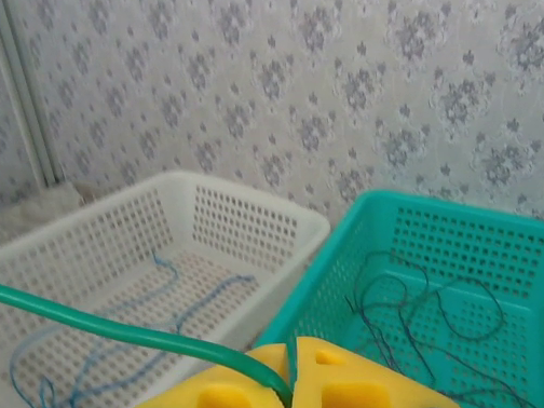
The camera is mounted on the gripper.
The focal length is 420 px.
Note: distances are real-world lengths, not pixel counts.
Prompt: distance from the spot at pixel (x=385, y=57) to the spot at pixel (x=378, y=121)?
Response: around 7 cm

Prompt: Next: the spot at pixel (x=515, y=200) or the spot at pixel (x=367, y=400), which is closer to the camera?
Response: the spot at pixel (x=367, y=400)

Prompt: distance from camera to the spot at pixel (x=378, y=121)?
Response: around 51 cm

